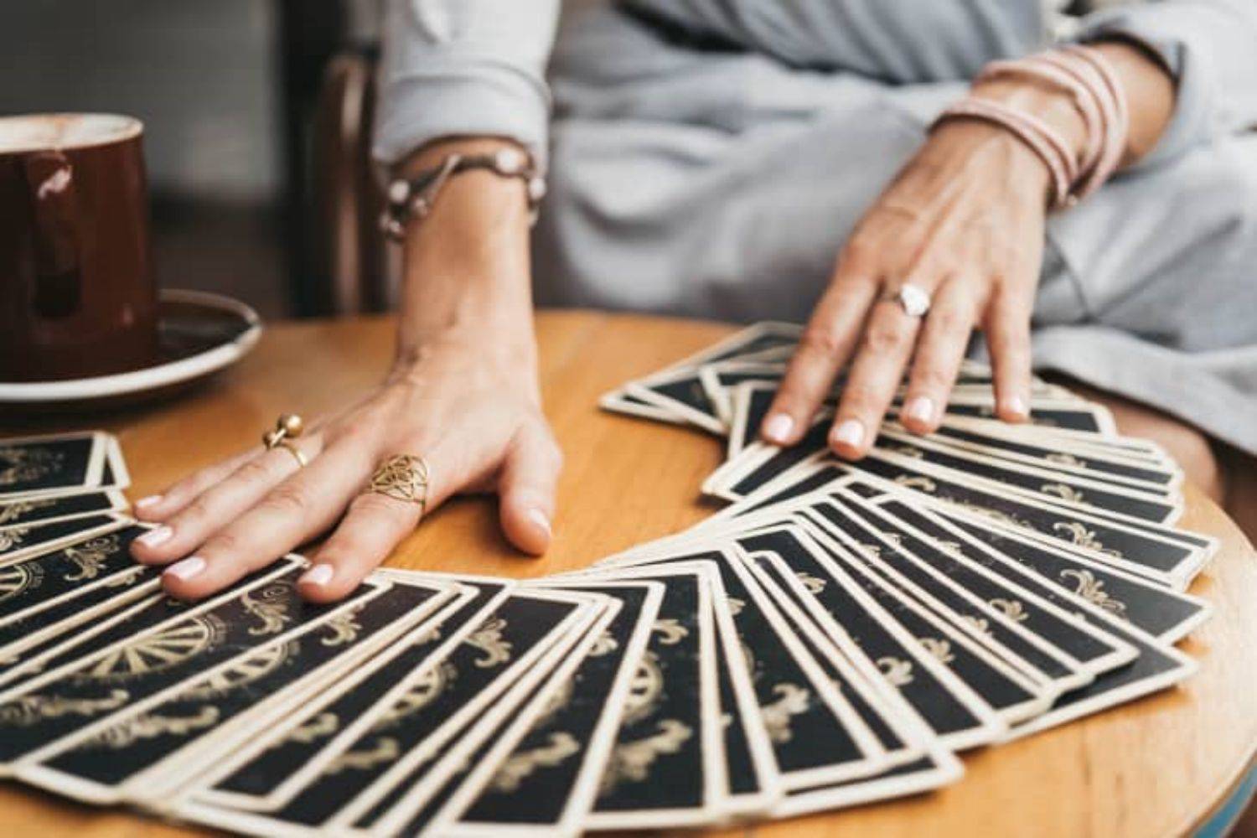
Of the pink beaded bracelet @ (x=1042, y=136) and the tarot card @ (x=1015, y=515), the more distant from the viewpoint is the pink beaded bracelet.
The real-world length of the tarot card @ (x=1015, y=515) comes to approximately 13 centimeters.
Width-wise, the pink beaded bracelet @ (x=1042, y=136) comes in at 6 centimeters.
